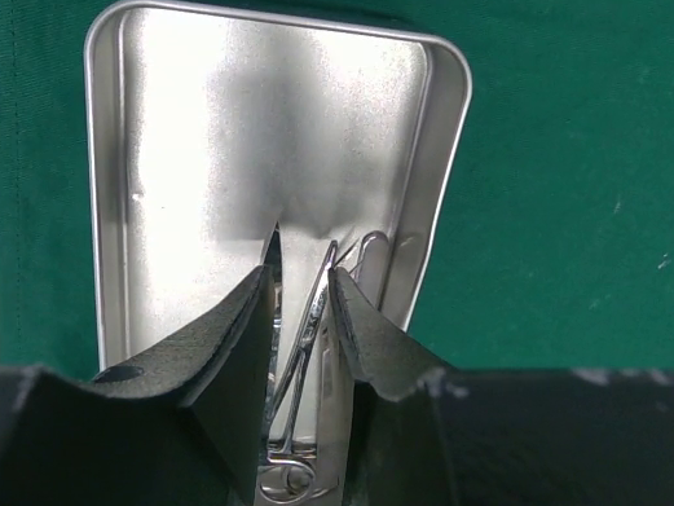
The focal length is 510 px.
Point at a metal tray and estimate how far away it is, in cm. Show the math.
Position in the image: (237, 121)
Edge pixels: (92, 183), (450, 166)
Apparent span = sqrt((450 - 92)^2 + (183 - 166)^2) = 358 px
Physical span: about 10.4 cm
Depth = focal length * physical span / apparent span = 510 * 10.4 / 358 = 14.8 cm
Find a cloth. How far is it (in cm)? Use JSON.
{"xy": [585, 249], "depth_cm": 18.2}
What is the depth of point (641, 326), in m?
0.20
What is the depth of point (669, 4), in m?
0.15
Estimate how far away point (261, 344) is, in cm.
11.7
